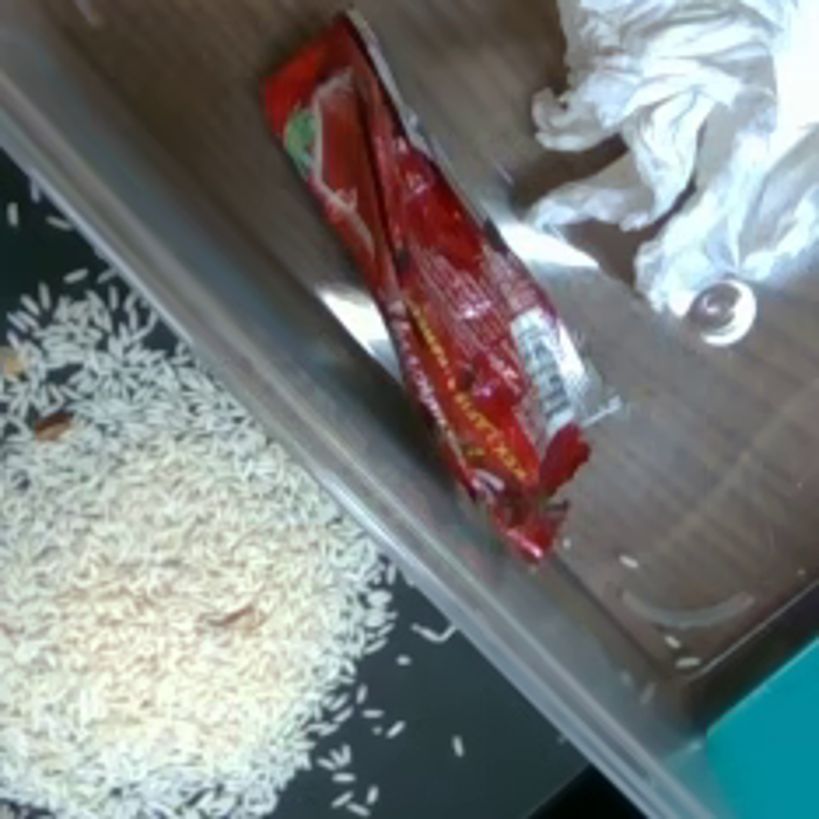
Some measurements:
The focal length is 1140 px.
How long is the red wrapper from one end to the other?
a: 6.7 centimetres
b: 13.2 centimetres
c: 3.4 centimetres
b
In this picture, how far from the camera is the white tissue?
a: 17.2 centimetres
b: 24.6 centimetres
b
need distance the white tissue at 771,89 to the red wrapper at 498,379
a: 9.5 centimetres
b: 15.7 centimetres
a
